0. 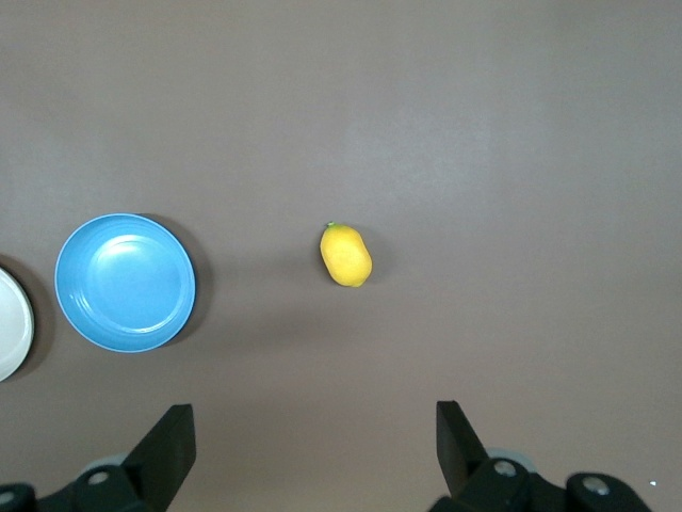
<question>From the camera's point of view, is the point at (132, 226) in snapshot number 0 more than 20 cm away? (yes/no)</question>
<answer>Yes</answer>
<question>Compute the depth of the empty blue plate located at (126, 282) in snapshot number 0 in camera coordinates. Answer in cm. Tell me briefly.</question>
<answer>59.1 cm from the camera.</answer>
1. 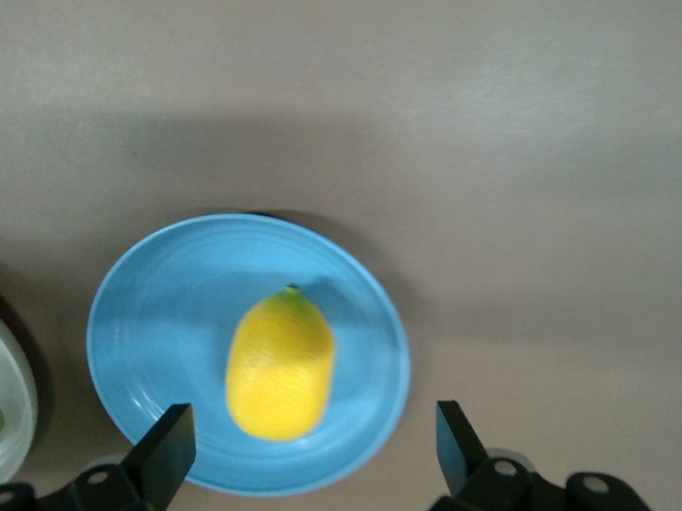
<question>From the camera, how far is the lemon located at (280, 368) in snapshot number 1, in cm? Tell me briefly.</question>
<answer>The camera is 20.9 cm from the lemon located at (280, 368) in snapshot number 1.</answer>
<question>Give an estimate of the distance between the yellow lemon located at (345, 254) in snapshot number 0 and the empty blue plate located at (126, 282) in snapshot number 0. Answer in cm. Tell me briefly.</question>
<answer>32.4 cm or so.</answer>
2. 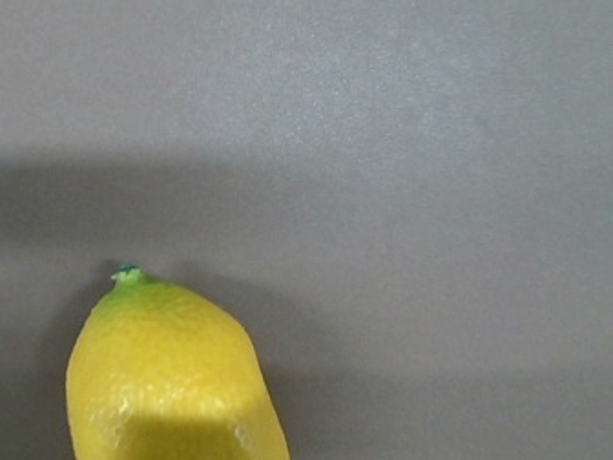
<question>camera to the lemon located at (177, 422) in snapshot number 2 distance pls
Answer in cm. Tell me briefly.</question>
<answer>I'd say 18.1 cm.</answer>
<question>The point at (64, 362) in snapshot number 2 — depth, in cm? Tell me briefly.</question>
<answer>Looks like 23.3 cm.</answer>
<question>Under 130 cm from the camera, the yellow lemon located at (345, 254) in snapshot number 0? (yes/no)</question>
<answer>Yes</answer>
